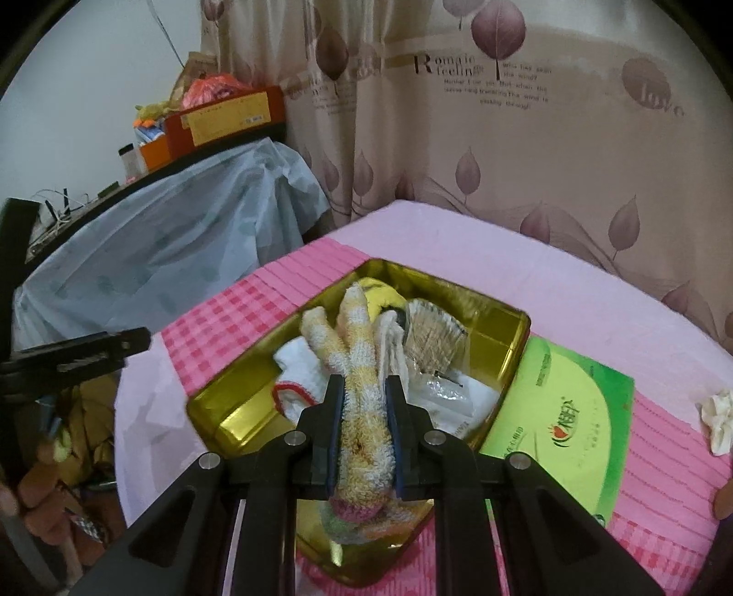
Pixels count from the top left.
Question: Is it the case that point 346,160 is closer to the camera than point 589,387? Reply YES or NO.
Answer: NO

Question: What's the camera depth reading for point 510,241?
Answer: 39.9 cm

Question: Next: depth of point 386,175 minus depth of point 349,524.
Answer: 45.1 cm

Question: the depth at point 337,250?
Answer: 41.3 cm

